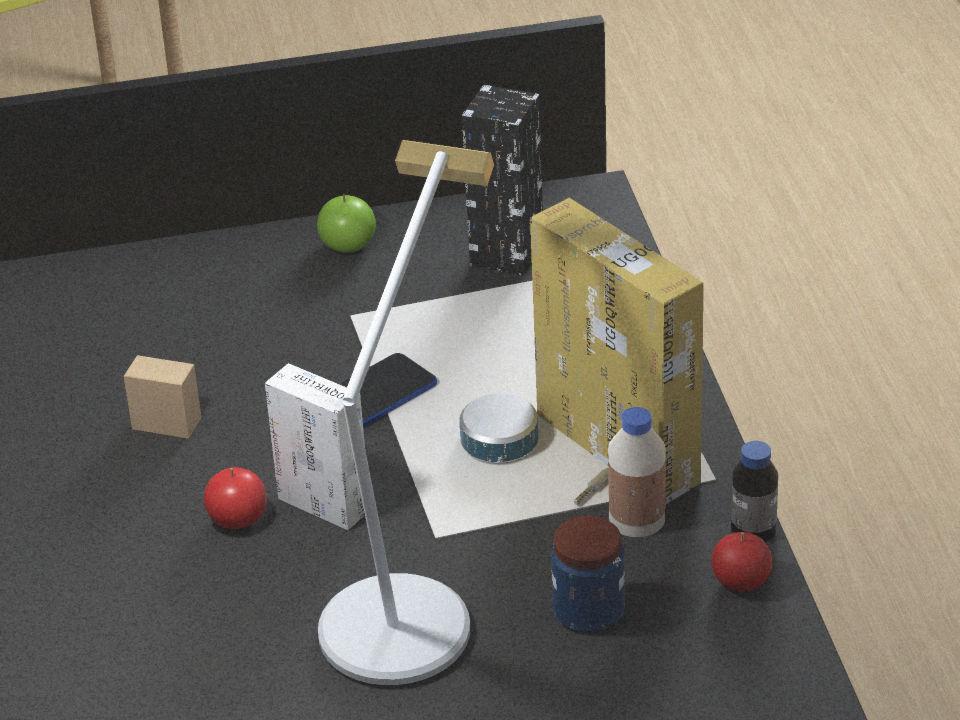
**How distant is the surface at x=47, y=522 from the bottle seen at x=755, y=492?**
roughly 0.75 m

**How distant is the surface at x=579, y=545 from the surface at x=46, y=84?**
roughly 2.56 m

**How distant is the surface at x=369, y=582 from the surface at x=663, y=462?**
roughly 0.32 m

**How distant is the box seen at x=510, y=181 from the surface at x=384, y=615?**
roughly 0.62 m

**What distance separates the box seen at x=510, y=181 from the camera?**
roughly 3.00 m

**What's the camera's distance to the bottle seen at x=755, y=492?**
roughly 2.65 m

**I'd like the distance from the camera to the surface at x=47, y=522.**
roughly 2.76 m

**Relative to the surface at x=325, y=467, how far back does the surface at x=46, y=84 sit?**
roughly 2.15 m

